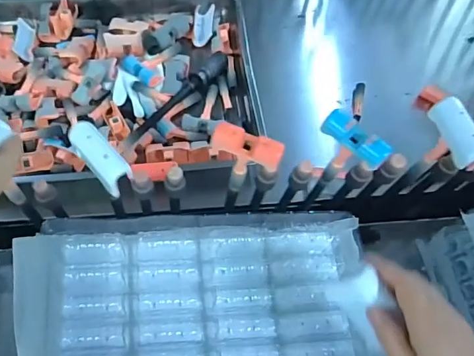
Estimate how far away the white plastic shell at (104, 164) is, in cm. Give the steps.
Edge pixels: (68, 131), (120, 195)
Physical span: about 8.4 cm
Span in the image = sqrt((120 - 68)^2 + (195 - 131)^2) = 82 px
Focal length: about 420 px
Depth = focal length * physical span / span in the image = 420 * 8.4 / 82 = 43.0 cm
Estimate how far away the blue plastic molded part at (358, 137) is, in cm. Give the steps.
Edge pixels: (328, 115), (384, 162)
Physical span: about 7.6 cm
Span in the image = sqrt((384 - 328)^2 + (162 - 115)^2) = 73 px
Depth = focal length * physical span / span in the image = 420 * 7.6 / 73 = 43.7 cm
